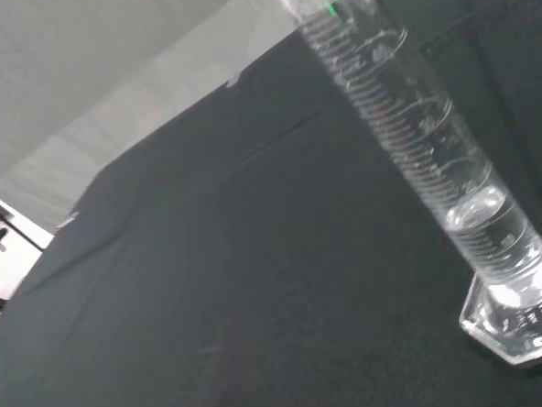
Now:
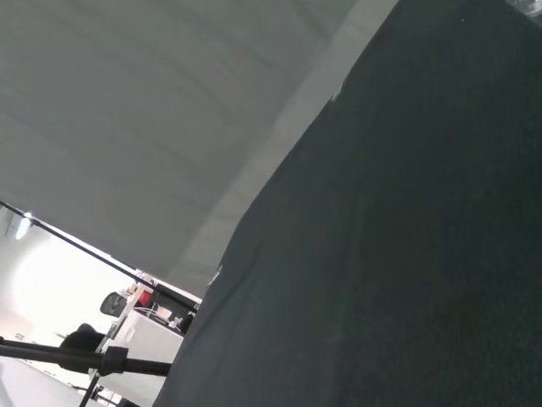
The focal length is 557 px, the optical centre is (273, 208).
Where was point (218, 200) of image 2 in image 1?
[68, 122]
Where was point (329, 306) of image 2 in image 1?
[209, 314]
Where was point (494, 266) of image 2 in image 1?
[361, 341]
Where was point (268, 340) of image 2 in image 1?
[138, 322]
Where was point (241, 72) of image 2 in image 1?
[127, 0]
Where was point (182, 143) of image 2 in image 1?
[43, 52]
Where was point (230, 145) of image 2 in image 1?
[96, 70]
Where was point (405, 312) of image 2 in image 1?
[283, 349]
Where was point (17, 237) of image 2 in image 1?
out of view
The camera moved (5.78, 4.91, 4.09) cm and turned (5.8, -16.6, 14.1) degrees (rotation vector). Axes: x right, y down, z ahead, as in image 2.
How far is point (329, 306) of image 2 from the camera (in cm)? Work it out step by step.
In image 1: (209, 314)
Lens distortion: small
Corrected for the turn = (209, 314) rotated by (-5.8, 16.6, -14.1) degrees = (407, 368)
Shift in x = 407 - 329 = 78 px
Pixels from centre = 407 - 273 = 134 px
Depth = (focal length * move right - pixels from centre * move ahead) / shift = (557 * 5.78 - 134 * 4.09) / 78 = (3219.46 - 548.06) / 78 = 2671.4 / 78 = 34.2 cm
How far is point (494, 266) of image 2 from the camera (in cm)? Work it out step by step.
In image 1: (361, 341)
Lens distortion: small
Corrected for the turn = (361, 341) rotated by (-5.8, 16.6, -14.1) degrees = (587, 369)
Shift in y = 369 - 266 = 103 px
Pixels from centre = 369 - 208 = 161 px
Depth = (focal length * move down - pixels from centre * move ahead) / shift = (557 * 4.91 - 161 * 4.09) / 103 = (2734.87 - 658.49) / 103 = 2076.38 / 103 = 20.2 cm
